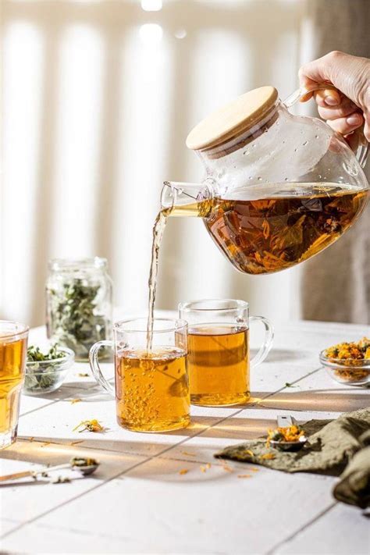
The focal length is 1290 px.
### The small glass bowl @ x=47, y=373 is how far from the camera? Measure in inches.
Roughly 53.7 in

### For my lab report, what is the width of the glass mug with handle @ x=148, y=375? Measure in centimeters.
Roughly 10.9 cm

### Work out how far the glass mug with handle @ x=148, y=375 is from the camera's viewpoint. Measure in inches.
Roughly 48.3 in

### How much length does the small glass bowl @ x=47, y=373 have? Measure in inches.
Roughly 2.6 in

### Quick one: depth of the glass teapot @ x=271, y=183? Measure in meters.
Roughly 1.262 m

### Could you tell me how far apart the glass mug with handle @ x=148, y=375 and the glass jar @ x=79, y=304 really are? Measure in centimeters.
Roughly 34.0 cm

